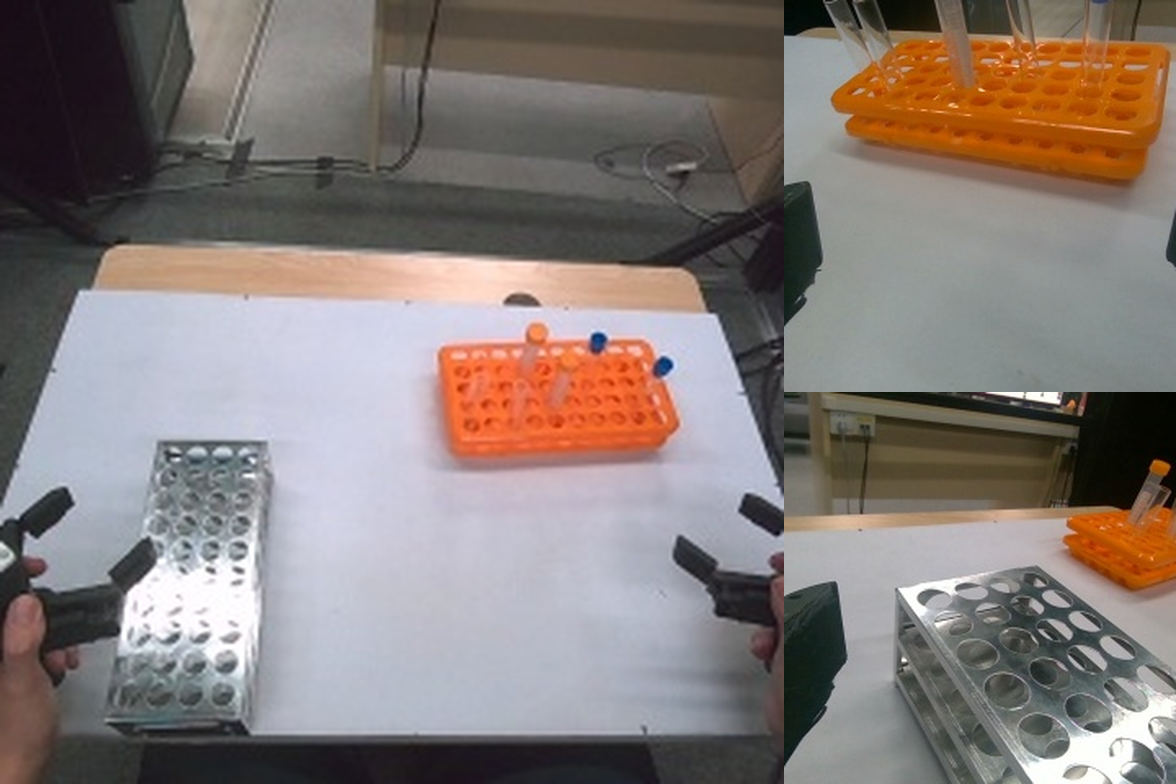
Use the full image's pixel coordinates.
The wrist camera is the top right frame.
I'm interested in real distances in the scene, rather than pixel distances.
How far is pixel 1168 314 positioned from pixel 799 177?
27.4cm

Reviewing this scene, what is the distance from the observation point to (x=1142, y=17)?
136.0 cm

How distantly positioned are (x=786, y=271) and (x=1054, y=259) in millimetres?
150

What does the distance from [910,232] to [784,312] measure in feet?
0.508

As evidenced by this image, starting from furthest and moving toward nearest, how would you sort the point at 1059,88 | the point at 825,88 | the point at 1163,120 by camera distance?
the point at 825,88 → the point at 1163,120 → the point at 1059,88

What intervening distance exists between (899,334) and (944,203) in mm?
94

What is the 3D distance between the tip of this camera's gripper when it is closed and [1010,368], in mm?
82

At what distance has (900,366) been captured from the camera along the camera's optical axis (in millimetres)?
162

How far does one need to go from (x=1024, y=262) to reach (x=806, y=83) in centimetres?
38.3

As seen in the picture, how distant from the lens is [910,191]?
256mm

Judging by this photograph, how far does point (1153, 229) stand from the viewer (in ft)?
0.666

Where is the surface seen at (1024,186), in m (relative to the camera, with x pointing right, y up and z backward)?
(0.030, 0.006, -0.244)

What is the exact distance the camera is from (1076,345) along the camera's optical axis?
16.0 centimetres

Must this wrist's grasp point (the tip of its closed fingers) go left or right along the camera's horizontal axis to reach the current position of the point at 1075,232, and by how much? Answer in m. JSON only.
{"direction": "right", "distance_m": 0.051}

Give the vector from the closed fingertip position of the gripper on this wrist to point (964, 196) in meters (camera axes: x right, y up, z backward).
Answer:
(-0.016, 0.006, -0.132)

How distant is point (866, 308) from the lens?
188 millimetres

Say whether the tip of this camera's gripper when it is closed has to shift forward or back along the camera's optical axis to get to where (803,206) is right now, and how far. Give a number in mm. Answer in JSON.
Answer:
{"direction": "back", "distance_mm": 35}

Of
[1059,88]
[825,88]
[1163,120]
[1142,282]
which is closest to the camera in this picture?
[1142,282]

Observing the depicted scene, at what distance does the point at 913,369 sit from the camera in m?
0.161

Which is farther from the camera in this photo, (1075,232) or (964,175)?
(964,175)

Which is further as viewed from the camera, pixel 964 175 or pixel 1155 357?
pixel 964 175

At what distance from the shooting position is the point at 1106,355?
0.155m

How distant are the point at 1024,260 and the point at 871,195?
126mm

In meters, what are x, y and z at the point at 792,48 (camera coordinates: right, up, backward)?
(-0.298, 0.235, -0.552)

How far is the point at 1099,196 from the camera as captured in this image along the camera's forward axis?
0.228 metres

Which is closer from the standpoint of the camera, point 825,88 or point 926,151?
point 926,151

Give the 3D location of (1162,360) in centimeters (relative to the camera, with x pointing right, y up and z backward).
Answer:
(7.6, -6.9, -15.1)
